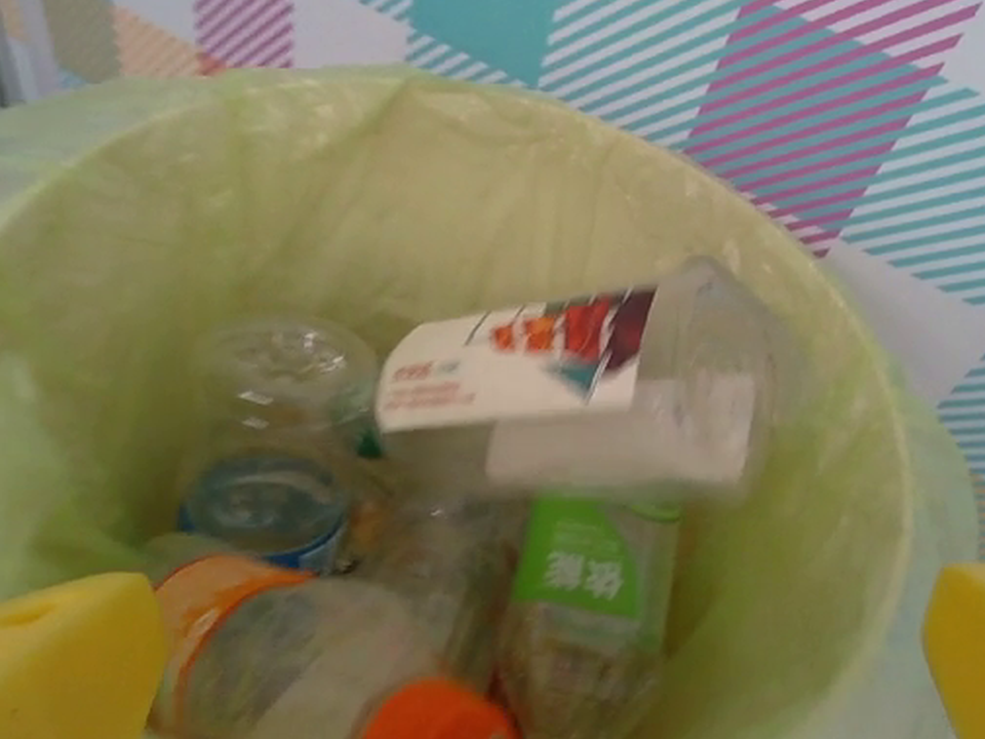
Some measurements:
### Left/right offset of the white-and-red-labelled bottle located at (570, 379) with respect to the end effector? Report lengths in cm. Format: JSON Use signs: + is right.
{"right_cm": 1.0}

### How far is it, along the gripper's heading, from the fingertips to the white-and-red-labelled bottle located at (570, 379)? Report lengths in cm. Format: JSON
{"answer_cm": 12.3}

